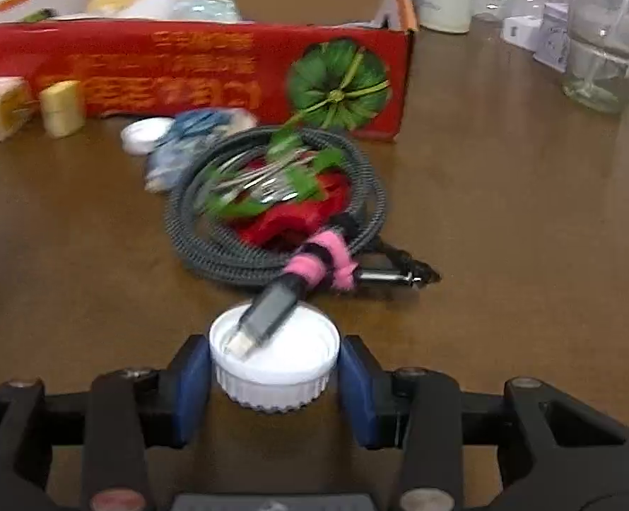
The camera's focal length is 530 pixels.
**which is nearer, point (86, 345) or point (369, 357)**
Point (369, 357)

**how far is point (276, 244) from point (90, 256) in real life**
Approximately 8 cm

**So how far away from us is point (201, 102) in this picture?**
Approximately 31 cm

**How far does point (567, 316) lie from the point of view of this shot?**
Approximately 21 cm

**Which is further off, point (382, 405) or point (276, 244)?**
Point (276, 244)

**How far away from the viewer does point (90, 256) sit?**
Approximately 22 cm

